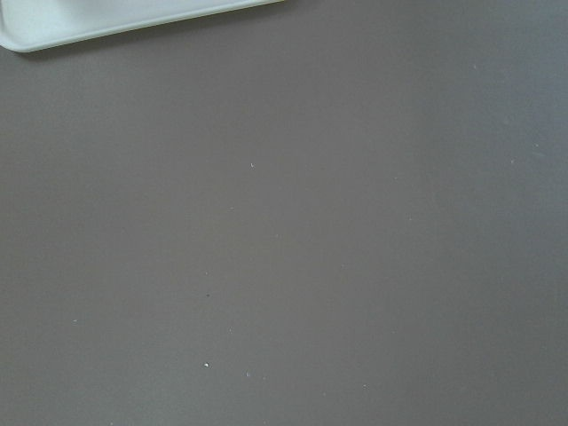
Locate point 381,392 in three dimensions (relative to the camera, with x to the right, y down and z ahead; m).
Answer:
(0.082, 0.151, 0.352)

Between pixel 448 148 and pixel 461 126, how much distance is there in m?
0.022

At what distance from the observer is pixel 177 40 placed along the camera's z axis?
0.367 metres

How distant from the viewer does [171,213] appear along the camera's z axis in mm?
365

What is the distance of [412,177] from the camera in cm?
35.3

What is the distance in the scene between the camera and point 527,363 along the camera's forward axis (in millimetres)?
345

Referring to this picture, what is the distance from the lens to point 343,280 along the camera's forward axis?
35.5cm

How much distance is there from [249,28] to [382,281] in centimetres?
24.9

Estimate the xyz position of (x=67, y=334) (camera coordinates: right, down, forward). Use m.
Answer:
(-0.194, 0.106, 0.369)

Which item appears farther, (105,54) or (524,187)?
(105,54)

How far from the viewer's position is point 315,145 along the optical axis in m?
0.358

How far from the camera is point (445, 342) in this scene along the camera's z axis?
34.9 centimetres

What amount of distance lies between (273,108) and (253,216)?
9.6cm

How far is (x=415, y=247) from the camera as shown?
1.154 feet

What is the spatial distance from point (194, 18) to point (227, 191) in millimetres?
156

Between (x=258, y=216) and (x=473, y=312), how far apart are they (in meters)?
0.200

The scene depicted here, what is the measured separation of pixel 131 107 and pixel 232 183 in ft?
0.373

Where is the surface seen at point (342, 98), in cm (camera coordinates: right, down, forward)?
(5.0, -10.2, 35.8)

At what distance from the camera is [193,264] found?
1.191ft
